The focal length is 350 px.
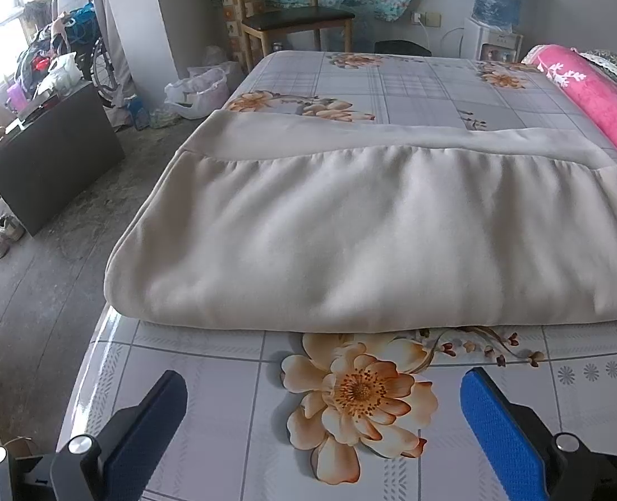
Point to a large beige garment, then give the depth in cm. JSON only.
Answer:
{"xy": [388, 236], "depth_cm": 22.2}

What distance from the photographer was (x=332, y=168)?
268mm

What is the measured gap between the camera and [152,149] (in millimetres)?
1360

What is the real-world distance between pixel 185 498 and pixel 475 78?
686mm

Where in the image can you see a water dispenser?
(496,12)

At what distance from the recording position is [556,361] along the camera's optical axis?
186 millimetres

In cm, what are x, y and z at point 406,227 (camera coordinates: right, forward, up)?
(6.5, 22.2, 1.6)

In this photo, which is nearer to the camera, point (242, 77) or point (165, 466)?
point (165, 466)

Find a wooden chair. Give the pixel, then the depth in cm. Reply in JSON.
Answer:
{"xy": [293, 18], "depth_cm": 117.2}

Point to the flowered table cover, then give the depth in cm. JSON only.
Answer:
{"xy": [332, 487], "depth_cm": 15.6}

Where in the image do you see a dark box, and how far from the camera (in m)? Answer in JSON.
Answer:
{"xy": [54, 158], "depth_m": 1.051}

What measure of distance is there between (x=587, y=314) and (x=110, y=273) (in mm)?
349

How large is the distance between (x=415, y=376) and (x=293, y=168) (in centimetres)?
18.8

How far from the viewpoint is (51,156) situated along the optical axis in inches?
40.90

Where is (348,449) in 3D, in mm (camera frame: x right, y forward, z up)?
(22, 171, -112)

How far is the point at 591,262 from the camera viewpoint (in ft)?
0.653

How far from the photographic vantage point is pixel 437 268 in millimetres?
200

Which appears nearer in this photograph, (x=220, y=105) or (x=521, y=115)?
(x=521, y=115)

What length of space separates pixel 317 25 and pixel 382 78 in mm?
907

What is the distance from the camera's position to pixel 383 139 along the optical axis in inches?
11.69

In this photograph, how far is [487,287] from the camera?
190 mm

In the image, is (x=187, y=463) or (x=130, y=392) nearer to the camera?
(x=187, y=463)
